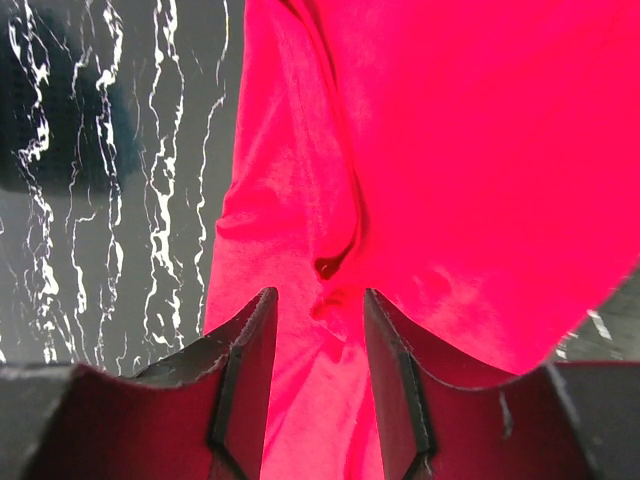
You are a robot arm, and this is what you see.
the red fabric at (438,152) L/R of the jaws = Right
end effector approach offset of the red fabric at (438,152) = 65 mm
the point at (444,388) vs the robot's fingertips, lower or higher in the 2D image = Lower
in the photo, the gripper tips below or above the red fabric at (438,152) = Below
